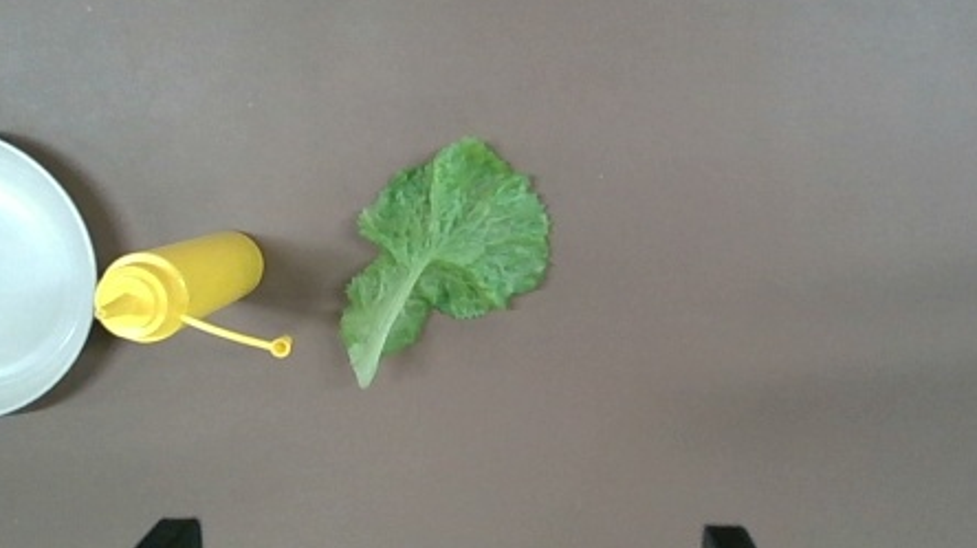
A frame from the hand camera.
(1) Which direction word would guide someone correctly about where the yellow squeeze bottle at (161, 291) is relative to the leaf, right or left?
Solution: Left.
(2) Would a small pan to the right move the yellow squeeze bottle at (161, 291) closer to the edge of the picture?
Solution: Yes.
